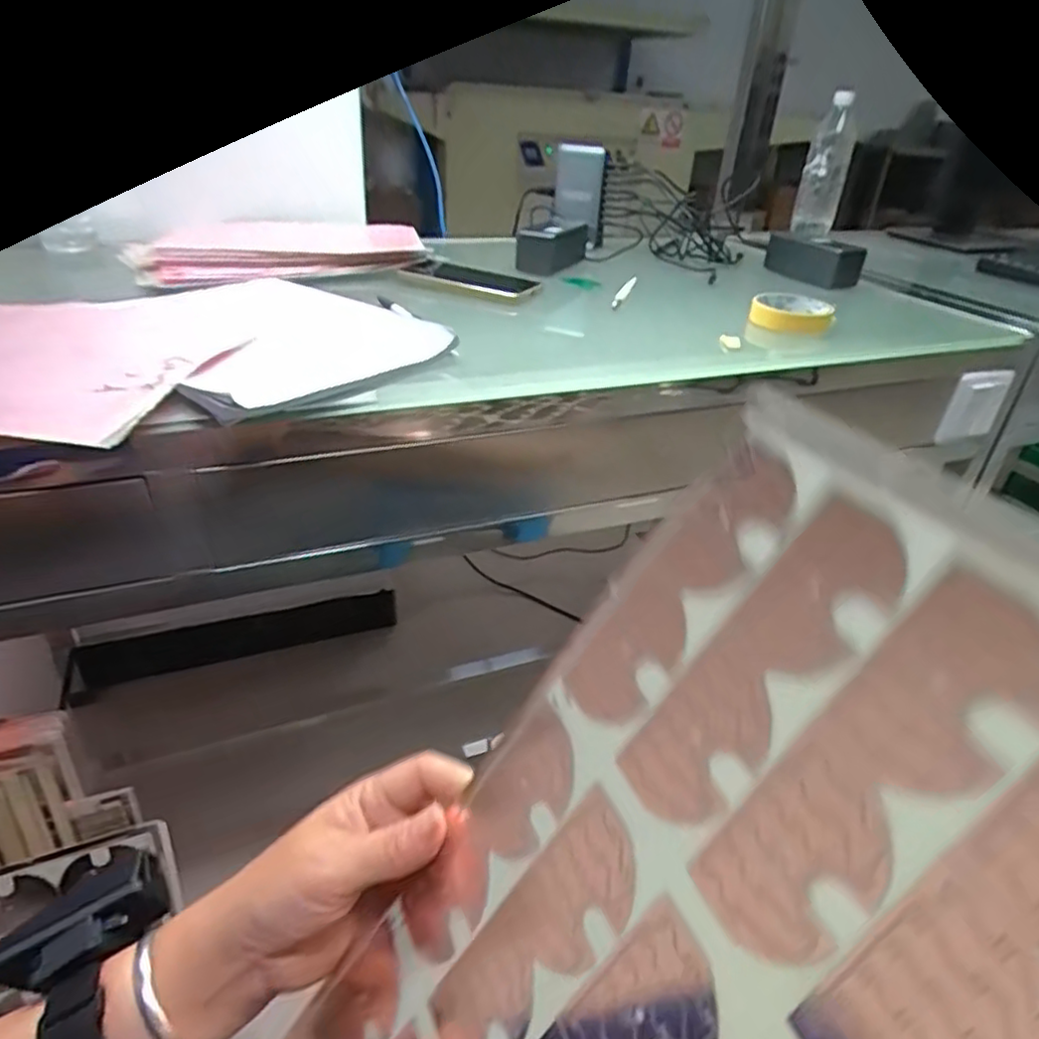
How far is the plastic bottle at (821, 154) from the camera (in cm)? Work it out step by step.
Opposite edges: (848, 89), (809, 237)
Physical size ≈ 26.3 cm
Size in the image = √((848 − 809)² + (237 − 89)²) = 153 px
Focal length ≈ 680 px
Depth = focal length × physical size ÷ size in the image = 680 × 26.3 ÷ 153 = 116.9 cm
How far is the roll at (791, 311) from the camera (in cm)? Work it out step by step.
Opposite edges: (749, 309), (833, 318)
Physical size ≈ 9.5 cm
Size in the image = √((833 − 749)² + (318 − 309)²) = 84 px
Depth = focal length × physical size ÷ size in the image = 680 × 9.5 ÷ 84 = 76.9 cm
